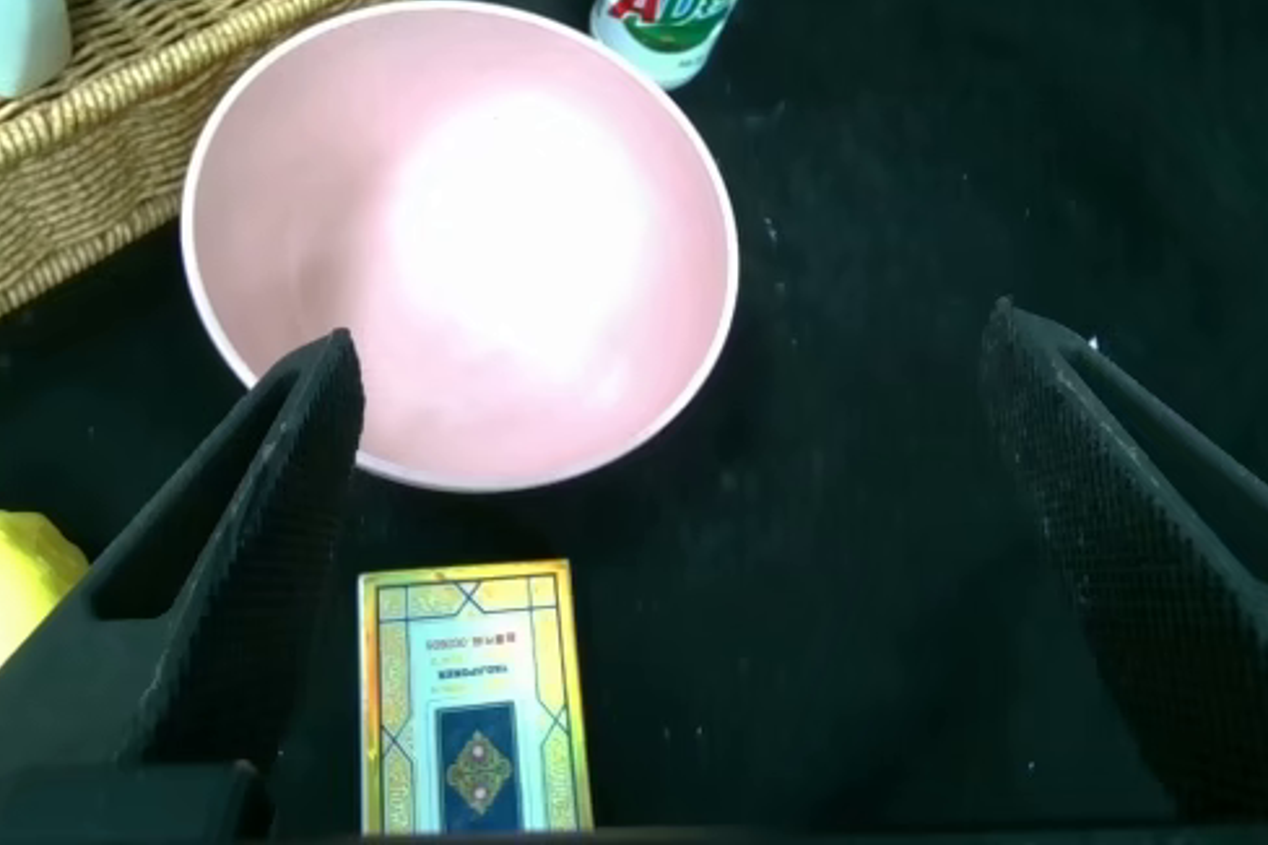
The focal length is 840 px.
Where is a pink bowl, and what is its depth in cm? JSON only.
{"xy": [458, 196], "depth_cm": 28.9}
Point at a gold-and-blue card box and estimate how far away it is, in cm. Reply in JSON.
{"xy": [471, 731], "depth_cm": 22.9}
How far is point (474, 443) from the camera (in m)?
0.257
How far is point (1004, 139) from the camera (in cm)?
38.9
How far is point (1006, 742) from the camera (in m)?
0.279
